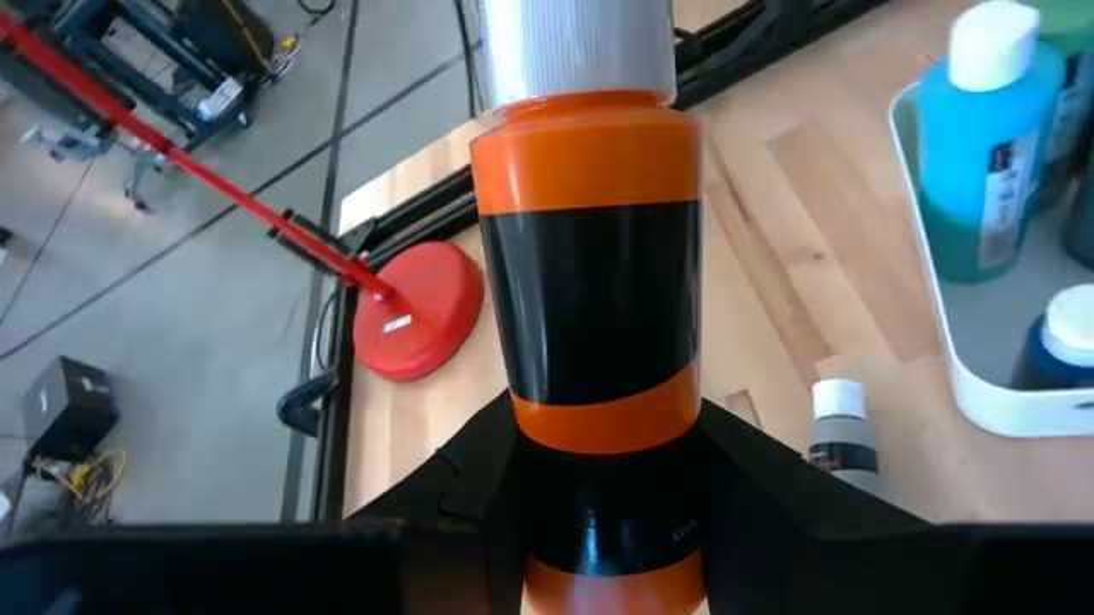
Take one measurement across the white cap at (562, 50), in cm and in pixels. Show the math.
Physical size: about 2.6 cm
Endpoints: (485, 54), (672, 46)
Apparent size = sqrt((672 - 485)^2 + (54 - 46)^2) = 187 px
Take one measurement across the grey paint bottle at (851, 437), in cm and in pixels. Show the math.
Physical size: about 3.2 cm
Endpoints: (812, 443), (875, 435)
Apparent size = sqrt((875 - 812)^2 + (443 - 435)^2) = 64 px
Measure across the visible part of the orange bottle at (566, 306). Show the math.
Physical size: about 3.0 cm
Endpoints: (496, 308), (698, 305)
Apparent size = sqrt((698 - 496)^2 + (308 - 305)^2) = 202 px
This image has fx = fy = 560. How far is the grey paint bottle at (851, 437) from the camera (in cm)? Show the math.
Depth = focal length * physical size / apparent size = 560 * 3.2 / 64 = 28.0 cm
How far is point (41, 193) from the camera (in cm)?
505.0
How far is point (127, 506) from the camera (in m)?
2.188
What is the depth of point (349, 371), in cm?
56.3
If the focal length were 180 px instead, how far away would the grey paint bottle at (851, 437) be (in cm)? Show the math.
Depth = focal length * physical size / apparent size = 180 * 3.2 / 64 = 9.0 cm
